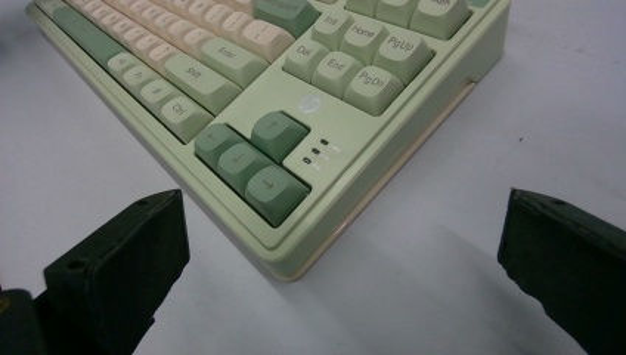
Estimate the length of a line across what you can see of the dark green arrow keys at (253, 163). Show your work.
Actual size ≈ 3.5 cm
Edges: (232, 187), (293, 120)
Size in the image = √((293 - 232)² + (187 - 120)²) = 91 px
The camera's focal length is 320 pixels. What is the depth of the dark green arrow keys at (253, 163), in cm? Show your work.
Distance = focal length × actual size / size in the image = 320 × 3.5 / 91 = 12.3 cm
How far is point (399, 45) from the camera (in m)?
0.126
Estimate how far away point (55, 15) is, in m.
0.248
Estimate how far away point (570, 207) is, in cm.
7.1
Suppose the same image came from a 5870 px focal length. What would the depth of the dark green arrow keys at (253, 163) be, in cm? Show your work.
Distance = focal length × actual size / size in the image = 5870 × 3.5 / 91 = 225.8 cm
